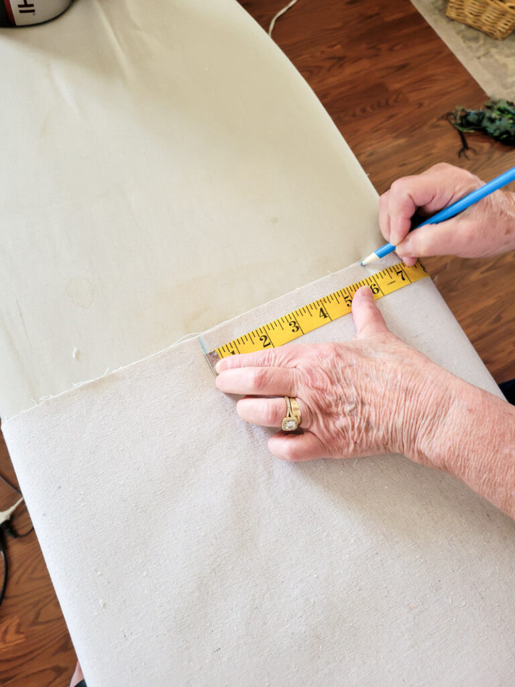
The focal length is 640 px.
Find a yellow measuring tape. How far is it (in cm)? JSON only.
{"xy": [317, 312], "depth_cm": 54.4}
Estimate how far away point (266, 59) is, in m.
0.606
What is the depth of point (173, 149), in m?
0.563
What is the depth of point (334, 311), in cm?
54.5
